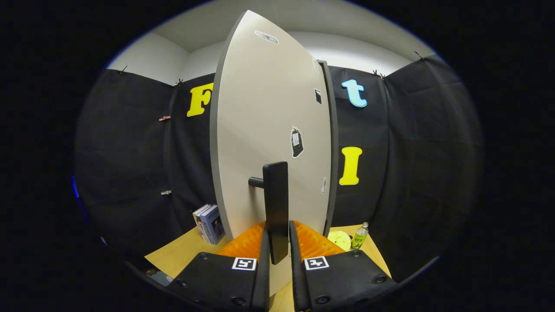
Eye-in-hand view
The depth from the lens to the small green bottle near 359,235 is 404 mm.
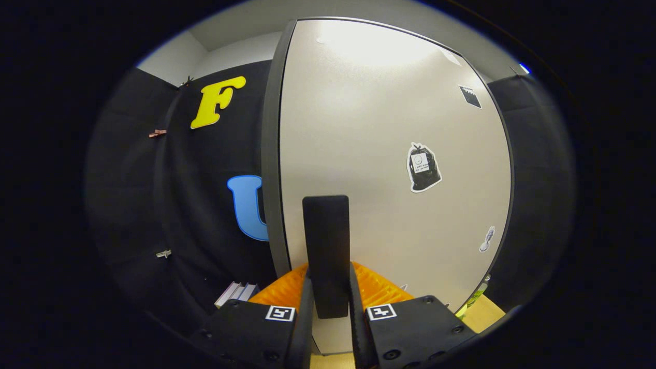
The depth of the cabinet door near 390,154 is 145 mm.
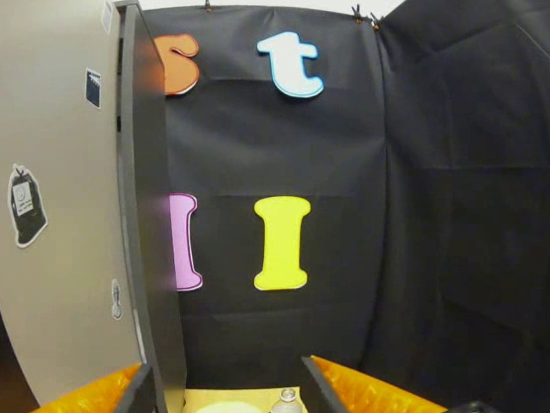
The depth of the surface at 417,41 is 795 mm.
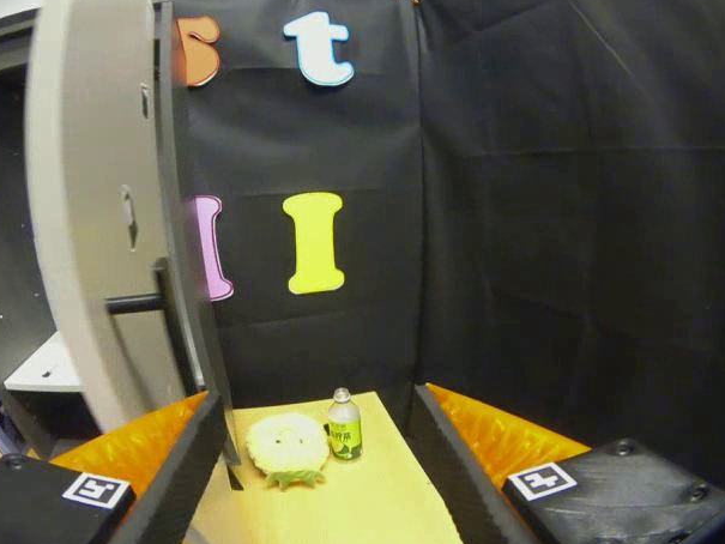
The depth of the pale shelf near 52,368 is 472 mm.
